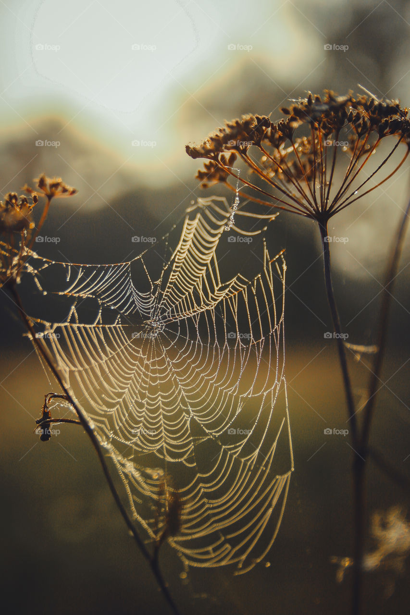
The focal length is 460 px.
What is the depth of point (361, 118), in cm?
28.7
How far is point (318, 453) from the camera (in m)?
0.39
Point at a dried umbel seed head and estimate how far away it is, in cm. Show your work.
Location: (51, 188)
Endpoints: (25, 185), (76, 190)
Apparent size = sqrt((76 - 25)^2 + (190 - 185)^2) = 51 px
Actual size ≈ 3.2 cm
Depth = focal length * actual size / apparent size = 460 * 3.2 / 51 = 28.9 cm
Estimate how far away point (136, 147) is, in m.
0.38
